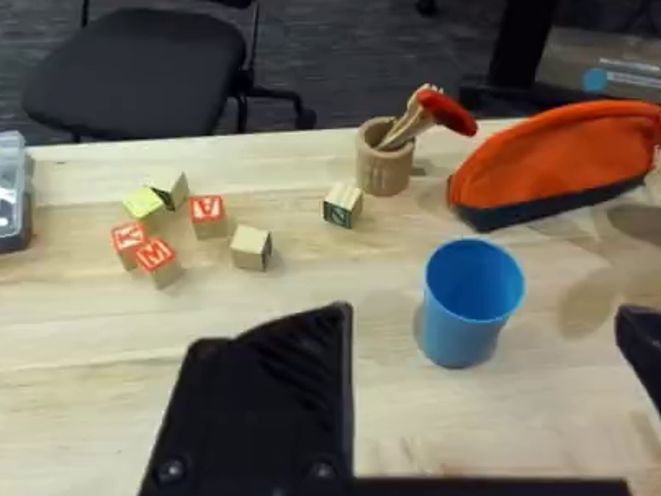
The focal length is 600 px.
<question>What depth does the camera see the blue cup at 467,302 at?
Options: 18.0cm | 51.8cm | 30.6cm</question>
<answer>51.8cm</answer>
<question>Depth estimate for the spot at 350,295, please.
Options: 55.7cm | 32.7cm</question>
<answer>55.7cm</answer>
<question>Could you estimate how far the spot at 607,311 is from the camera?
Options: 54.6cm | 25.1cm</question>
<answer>54.6cm</answer>
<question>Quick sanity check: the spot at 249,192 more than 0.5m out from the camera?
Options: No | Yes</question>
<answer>Yes</answer>
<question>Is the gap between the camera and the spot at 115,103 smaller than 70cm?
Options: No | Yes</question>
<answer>No</answer>
